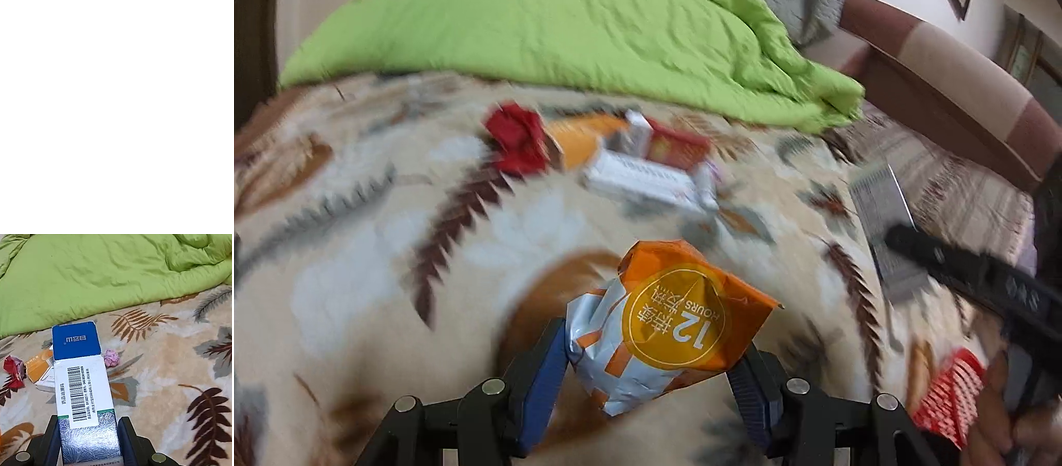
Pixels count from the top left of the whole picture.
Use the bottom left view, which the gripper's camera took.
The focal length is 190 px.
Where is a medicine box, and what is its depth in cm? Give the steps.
Pixel: (82, 393)
Endpoints: (56, 403), (111, 394)
Size in pixels = √((111 - 56)² + (403 - 394)²) = 56 px
Physical size ≈ 3.5 cm
Depth = focal length × physical size / size in pixels = 190 × 3.5 / 56 = 11.9 cm
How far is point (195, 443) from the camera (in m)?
0.178
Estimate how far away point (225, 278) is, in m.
0.410
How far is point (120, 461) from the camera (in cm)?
10.1
